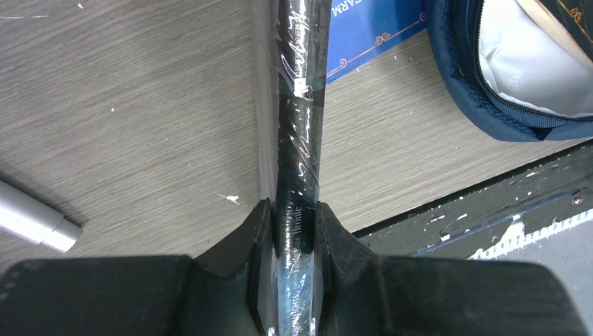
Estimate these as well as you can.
Estimate the distance from the camera to the silver marker at 31,220. Measure in centimetres.
24.6

Camera distance of the dark book at 301,105 in centimetres?
10.4

Check if point 365,42 is closer to camera than point 84,215.
Yes.

what is distance of point 17,238 to the camera
Measure in centimetres.
27.3

Could you estimate how far point 139,75 is from the camera in centimetres?
23.1

What's farther from the viewpoint: point 72,52 or point 317,186?
point 72,52

What is the distance between the camera and point 297,111 in centimetres?
10.5

